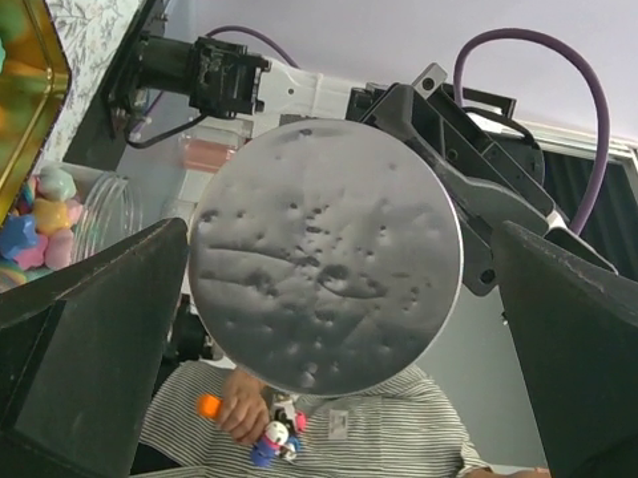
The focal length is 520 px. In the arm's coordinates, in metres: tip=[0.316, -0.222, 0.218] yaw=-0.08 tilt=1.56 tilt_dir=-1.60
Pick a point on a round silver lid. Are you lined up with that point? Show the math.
Round silver lid: pixel (324, 267)
Where the gripper would land if lowered straight down: (338, 228)
Offset right in the picture ≈ -0.010 m
Offset up in the picture ≈ 0.007 m, ignoring height (the point only appears below the landing spot because of the viewpoint)
Picture right, in the arm's axes = (cos(yaw), sin(yaw)) = (cos(-0.08), sin(-0.08)) = (0.997, -0.080)
Picture up, in the arm's axes = (-sin(yaw), cos(yaw)) = (0.080, 0.997)
Move = offset right · picture right + offset up · picture up = -0.010 · (0.997, -0.080) + 0.007 · (0.080, 0.997) = (-0.009, 0.008) m
Target = tip + move = (0.316, -0.222) + (-0.009, 0.008) = (0.307, -0.214) m
Length of the move = √((-0.009)² + 0.008²) = 0.012 m
Lined up (within 0.02 m)? 0.012 < 0.02, so yes
